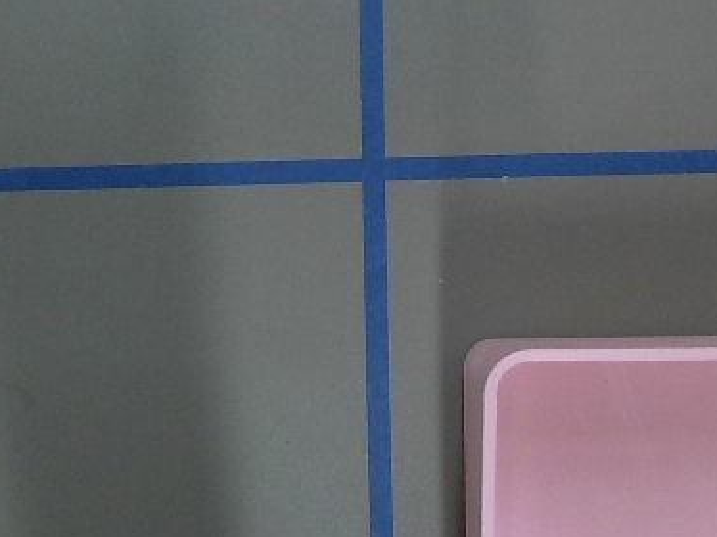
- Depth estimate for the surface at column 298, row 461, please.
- 38.8 cm
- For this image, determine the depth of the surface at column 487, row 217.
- 38.6 cm
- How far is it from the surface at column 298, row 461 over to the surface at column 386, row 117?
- 15.4 cm
